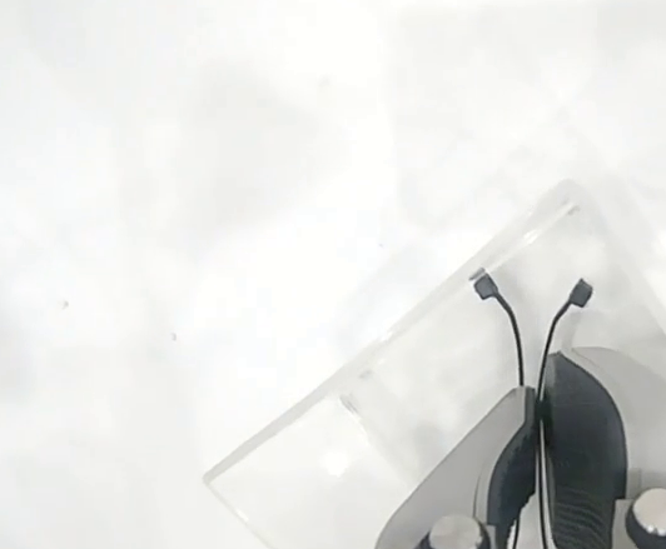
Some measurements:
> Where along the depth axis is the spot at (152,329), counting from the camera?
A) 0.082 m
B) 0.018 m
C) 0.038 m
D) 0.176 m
D) 0.176 m
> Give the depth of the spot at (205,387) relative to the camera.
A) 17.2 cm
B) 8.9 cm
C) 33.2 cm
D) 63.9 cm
A) 17.2 cm
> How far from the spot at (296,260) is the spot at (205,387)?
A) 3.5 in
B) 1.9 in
B) 1.9 in
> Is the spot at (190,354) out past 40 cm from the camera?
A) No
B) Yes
A) No
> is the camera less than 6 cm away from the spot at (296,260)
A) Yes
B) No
B) No
